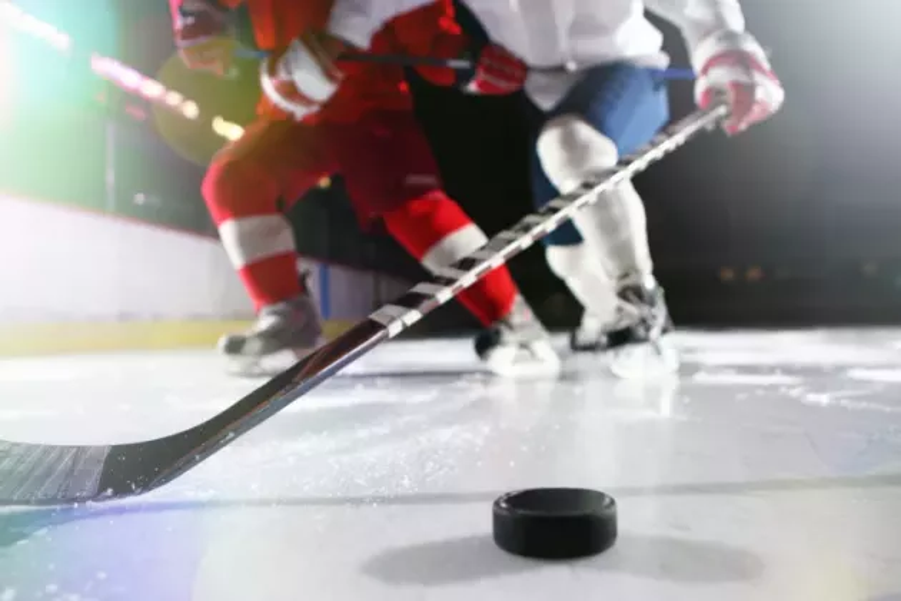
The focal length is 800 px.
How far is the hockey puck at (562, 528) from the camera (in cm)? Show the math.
Edges: (492, 523), (616, 523)
Actual size ≈ 8.0 cm
Size in pixels = 616 - 492 = 124 px
Depth = focal length * actual size / size in pixels = 800 * 8.0 / 124 = 51.6 cm
